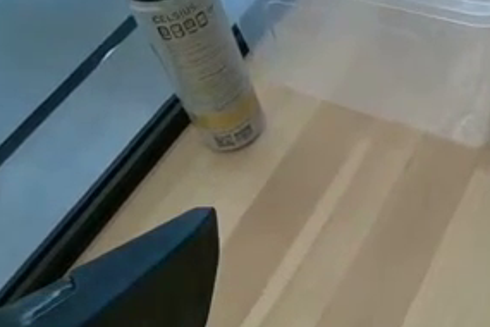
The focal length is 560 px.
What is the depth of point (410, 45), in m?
0.36
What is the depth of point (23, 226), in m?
1.57
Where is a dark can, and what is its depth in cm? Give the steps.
Position in the image: (193, 49)
Edges: (164, 64), (234, 35)
Span in the image = √((234 − 164)² + (64 − 35)²) = 76 px
Physical span ≈ 5.2 cm
Depth = focal length × physical span / span in the image = 560 × 5.2 / 76 = 38.3 cm
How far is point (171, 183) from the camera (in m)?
0.45
